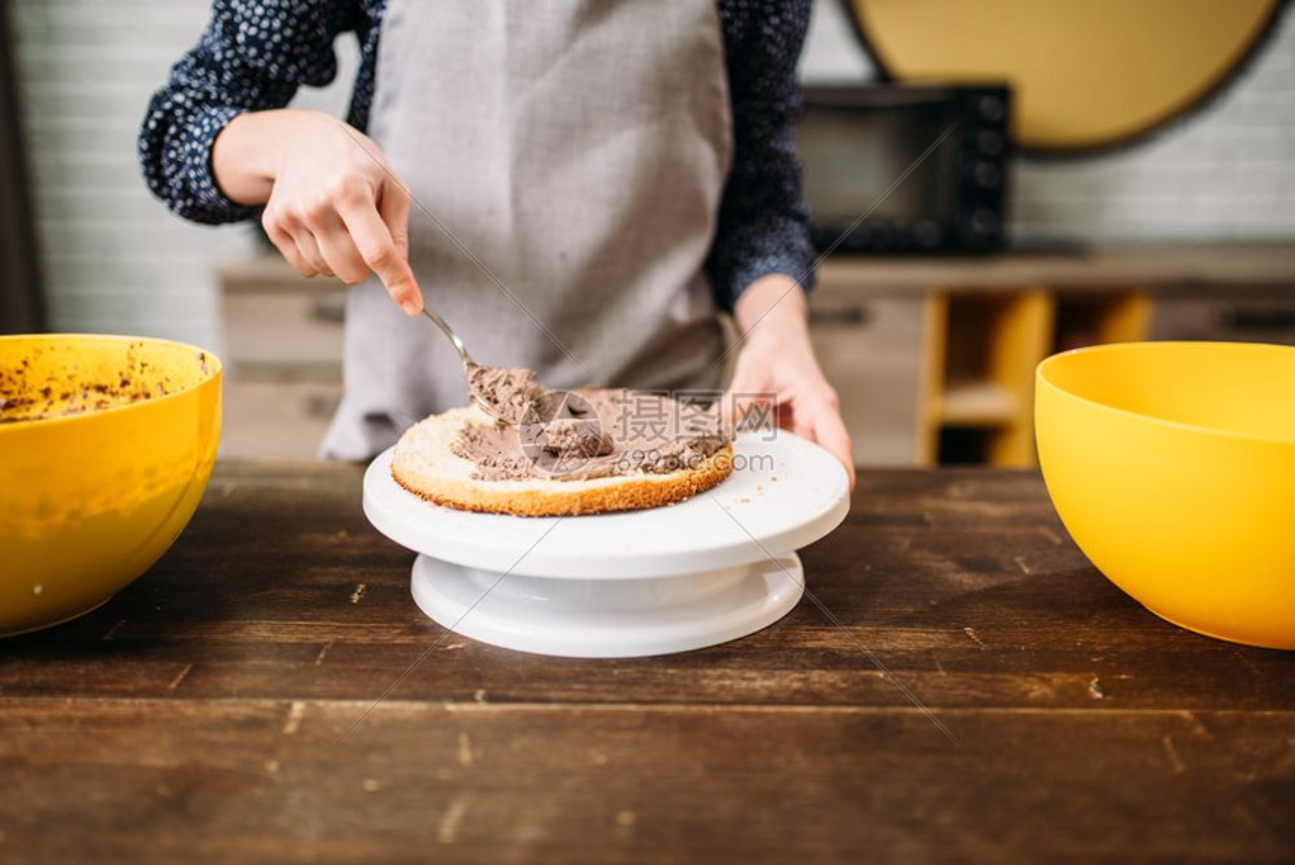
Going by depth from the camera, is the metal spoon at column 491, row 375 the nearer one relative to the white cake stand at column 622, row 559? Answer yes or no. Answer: no
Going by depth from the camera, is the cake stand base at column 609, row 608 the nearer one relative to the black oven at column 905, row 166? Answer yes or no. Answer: yes
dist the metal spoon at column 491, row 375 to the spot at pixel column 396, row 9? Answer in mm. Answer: 350
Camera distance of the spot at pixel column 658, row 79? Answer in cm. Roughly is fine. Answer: 110
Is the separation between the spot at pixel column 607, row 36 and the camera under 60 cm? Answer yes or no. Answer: no
